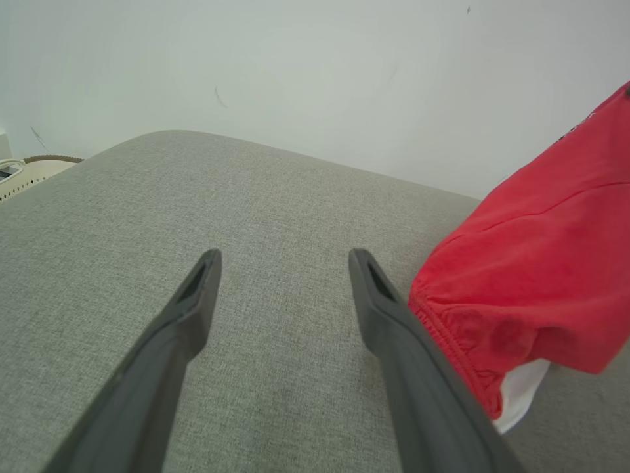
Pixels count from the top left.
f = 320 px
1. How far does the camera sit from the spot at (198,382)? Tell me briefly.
Around 16.4cm.
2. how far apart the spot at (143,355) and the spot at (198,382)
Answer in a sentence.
I get 11.4cm.
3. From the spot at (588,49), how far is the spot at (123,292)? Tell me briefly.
Looks like 69.6cm.
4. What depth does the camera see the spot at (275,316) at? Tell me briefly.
Looks like 20.2cm.
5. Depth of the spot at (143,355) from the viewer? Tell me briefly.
Roughly 6.5cm.
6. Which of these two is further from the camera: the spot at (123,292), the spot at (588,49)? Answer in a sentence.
I think the spot at (588,49).
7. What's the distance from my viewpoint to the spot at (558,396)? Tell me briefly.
20.8cm from the camera.
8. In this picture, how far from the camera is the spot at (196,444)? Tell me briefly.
Close to 14.4cm.
